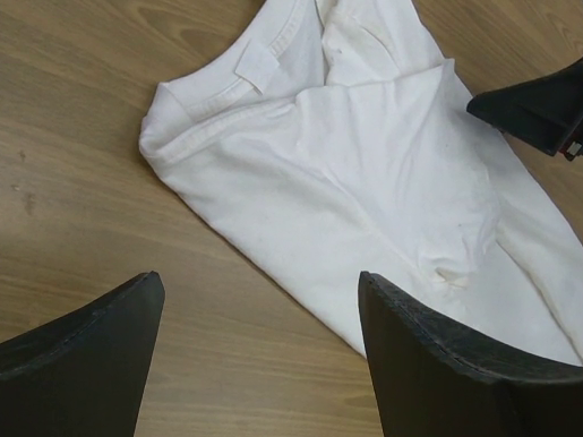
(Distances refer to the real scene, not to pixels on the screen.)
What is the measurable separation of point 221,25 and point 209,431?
0.871 feet

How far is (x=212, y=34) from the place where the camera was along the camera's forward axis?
290mm

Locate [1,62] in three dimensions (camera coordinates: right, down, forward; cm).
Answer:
(-15.0, -8.0, 22.4)

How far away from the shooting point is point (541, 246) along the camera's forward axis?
49.4 centimetres

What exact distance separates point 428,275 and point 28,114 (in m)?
0.315

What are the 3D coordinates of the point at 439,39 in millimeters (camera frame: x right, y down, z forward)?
(137, -166, 417)

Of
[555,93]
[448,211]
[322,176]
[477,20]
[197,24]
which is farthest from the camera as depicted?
[477,20]

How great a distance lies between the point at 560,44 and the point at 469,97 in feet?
0.701

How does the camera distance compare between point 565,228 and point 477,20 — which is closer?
point 477,20

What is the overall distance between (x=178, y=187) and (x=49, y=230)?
0.075 metres

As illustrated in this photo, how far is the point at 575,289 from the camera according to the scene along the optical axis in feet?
1.751

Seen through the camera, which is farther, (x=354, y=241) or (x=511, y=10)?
(x=511, y=10)

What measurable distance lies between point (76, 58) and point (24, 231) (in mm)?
100

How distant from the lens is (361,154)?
343 millimetres

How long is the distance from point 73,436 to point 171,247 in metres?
0.189

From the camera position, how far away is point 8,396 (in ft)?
0.212

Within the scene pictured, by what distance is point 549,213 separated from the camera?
0.499 metres

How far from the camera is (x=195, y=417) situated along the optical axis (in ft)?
0.898

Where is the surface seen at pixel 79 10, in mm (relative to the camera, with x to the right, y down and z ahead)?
(-119, -116, 246)

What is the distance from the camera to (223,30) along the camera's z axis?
0.295m

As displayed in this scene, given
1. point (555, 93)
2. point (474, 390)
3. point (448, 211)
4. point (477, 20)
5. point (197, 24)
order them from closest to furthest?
point (474, 390) → point (197, 24) → point (555, 93) → point (448, 211) → point (477, 20)

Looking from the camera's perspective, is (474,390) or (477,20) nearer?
(474,390)

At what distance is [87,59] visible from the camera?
0.812ft
